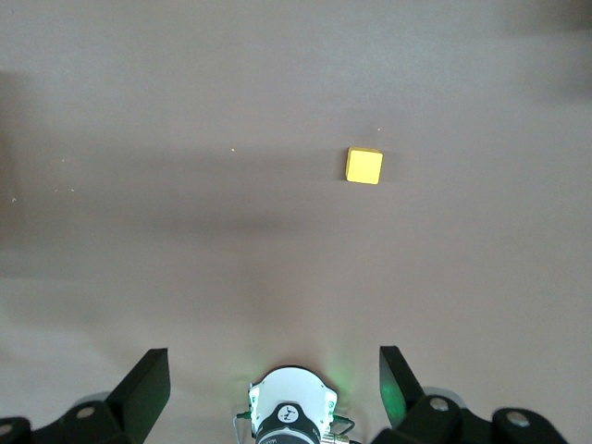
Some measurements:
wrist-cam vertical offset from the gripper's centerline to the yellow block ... Up: 11cm.
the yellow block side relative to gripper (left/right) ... Right.
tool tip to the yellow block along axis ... 41cm.
